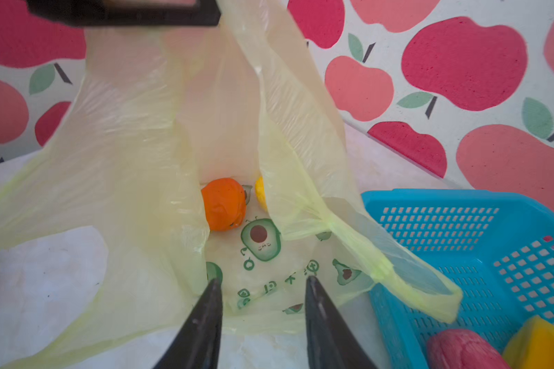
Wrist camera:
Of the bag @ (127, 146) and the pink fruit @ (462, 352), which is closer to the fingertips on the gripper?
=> the bag
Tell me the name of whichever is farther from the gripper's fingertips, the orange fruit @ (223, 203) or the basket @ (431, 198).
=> the basket
